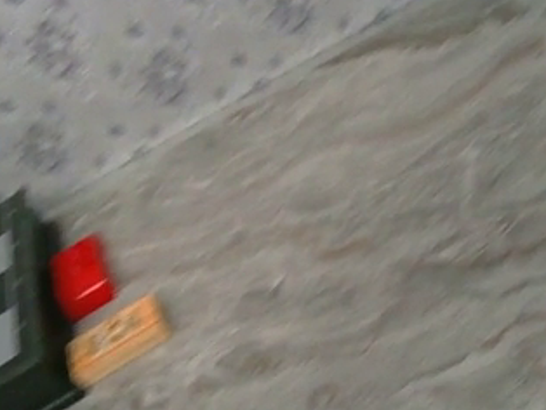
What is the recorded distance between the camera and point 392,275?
0.37m

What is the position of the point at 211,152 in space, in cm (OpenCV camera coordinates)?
(-4.6, -4.0, 51.1)

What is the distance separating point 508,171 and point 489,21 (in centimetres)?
14.7

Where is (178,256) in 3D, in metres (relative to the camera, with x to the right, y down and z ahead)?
(-0.062, 0.034, 0.448)

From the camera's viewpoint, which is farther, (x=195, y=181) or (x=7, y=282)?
(x=195, y=181)

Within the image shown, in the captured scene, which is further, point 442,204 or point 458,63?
point 458,63

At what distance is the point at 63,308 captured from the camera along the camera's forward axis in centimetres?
43.5

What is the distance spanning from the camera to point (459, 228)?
367 mm

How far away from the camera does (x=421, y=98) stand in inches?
17.82

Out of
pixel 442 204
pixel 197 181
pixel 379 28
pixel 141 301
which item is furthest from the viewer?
pixel 379 28

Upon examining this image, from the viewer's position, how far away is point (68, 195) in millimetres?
580

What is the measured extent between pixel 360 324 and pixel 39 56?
322 millimetres

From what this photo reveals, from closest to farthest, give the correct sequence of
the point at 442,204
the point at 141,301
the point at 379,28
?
the point at 442,204 < the point at 141,301 < the point at 379,28

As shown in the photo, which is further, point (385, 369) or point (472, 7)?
point (472, 7)

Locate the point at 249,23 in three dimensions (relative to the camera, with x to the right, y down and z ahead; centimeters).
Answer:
(-1.9, -14.4, 54.0)

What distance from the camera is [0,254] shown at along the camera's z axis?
46.1cm

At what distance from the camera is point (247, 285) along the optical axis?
0.41 m

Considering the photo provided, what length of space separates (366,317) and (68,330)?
0.633 ft

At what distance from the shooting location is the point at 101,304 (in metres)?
0.44

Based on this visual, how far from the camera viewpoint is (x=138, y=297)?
0.44 metres

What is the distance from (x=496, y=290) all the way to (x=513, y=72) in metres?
0.17

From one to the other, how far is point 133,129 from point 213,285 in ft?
0.67

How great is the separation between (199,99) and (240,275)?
8.09 inches
